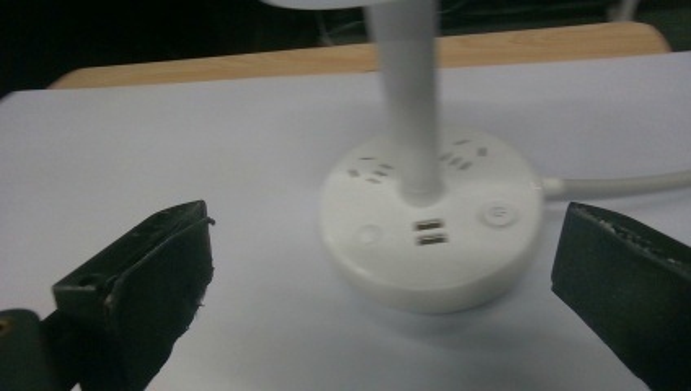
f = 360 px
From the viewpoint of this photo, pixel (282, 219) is 0.240 m away.
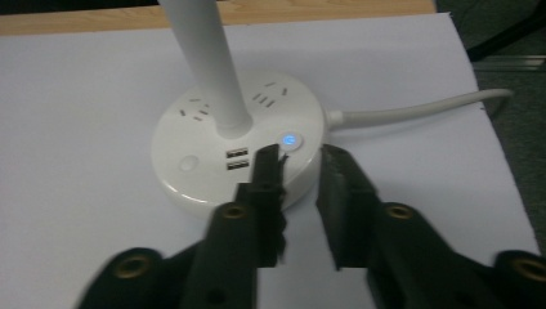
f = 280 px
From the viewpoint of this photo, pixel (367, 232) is 0.078 m away.
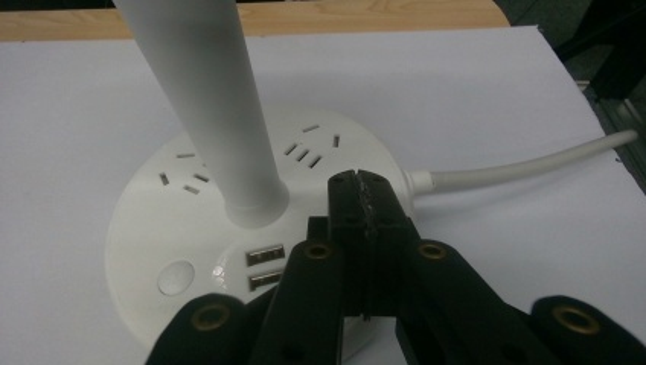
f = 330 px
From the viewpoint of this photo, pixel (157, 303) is 0.107 m away.
